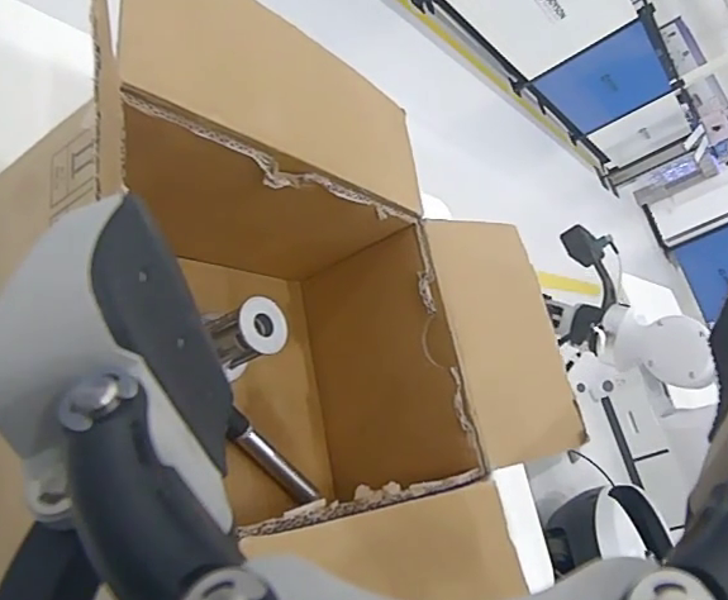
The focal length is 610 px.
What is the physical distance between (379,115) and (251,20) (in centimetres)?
15.7

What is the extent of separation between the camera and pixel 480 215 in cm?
278.5

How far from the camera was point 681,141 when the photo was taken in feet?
16.95

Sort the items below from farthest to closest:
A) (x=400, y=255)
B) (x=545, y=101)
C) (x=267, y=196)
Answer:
(x=545, y=101) → (x=400, y=255) → (x=267, y=196)

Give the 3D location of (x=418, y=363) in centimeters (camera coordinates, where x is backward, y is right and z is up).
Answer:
(-53.5, 4.8, -5.5)

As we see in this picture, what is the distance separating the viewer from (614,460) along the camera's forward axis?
9.147ft

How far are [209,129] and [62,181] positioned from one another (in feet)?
0.29

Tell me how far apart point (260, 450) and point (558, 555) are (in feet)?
5.51

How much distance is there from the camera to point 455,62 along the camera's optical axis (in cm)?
328.9

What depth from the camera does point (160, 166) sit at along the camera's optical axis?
40.1cm

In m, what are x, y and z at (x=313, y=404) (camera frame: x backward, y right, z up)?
(-0.594, -0.045, -0.096)

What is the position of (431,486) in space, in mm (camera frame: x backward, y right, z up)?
(-434, 47, -128)

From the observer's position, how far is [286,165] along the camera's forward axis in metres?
0.43

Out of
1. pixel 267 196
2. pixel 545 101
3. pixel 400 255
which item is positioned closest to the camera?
pixel 267 196

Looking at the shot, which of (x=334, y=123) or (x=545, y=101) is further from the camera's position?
(x=545, y=101)

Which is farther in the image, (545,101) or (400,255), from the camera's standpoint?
(545,101)

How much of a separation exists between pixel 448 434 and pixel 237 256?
238mm

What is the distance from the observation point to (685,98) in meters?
4.53

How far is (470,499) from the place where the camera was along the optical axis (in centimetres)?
45.1

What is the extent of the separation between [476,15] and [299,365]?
330.0cm

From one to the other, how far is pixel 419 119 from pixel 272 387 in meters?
2.26

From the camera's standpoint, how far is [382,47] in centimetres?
259.4
